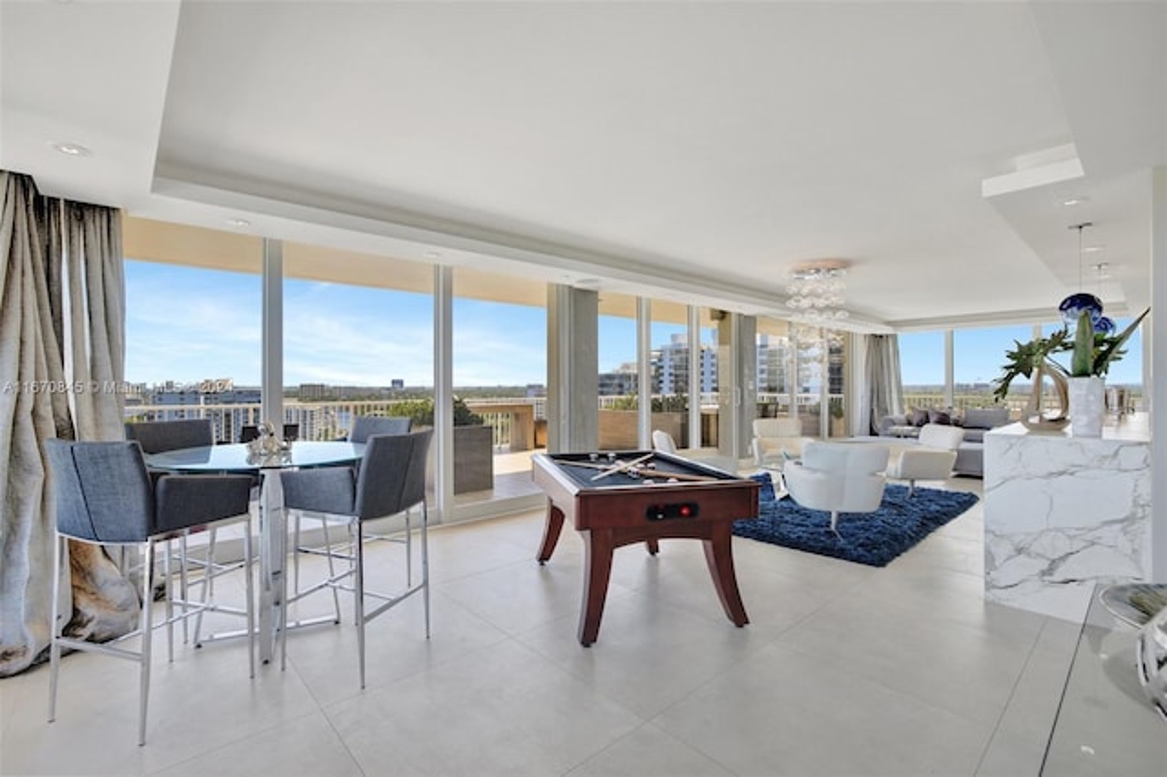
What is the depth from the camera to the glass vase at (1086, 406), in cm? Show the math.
Edge pixels: (1086, 376), (1088, 438)
True span across the view ≈ 34.0 cm
Apparent span = √((1088 − 1086)² + (438 − 376)²) = 62 px
Focal length ≈ 540 px
Distance from the camera = focal length × true span ÷ apparent span = 540 × 34.0 ÷ 62 = 296.1 cm
